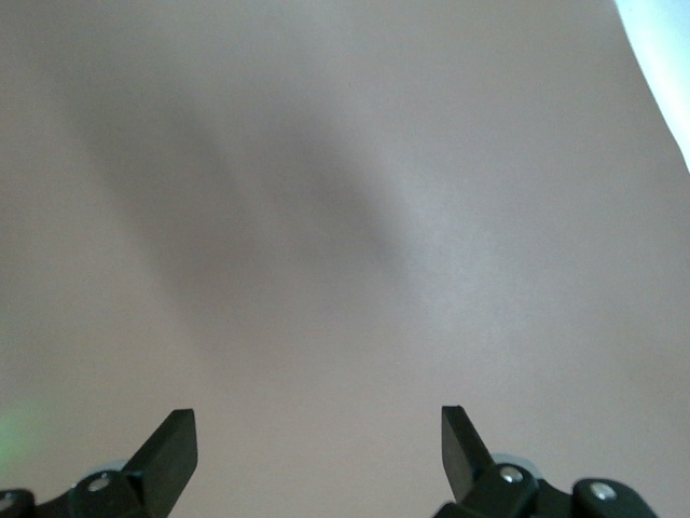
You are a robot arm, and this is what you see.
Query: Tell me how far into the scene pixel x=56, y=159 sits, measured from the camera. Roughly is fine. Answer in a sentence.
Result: I'd say 532 mm.
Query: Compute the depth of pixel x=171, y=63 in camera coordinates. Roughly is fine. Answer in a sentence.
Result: That's 503 mm.
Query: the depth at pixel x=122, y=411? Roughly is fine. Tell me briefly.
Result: Maybe 557 mm.
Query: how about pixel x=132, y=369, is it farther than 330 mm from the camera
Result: Yep.
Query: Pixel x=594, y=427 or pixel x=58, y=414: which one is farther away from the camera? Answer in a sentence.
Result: I think pixel x=58, y=414.
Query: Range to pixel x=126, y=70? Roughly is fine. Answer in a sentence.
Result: It's roughly 510 mm from the lens.
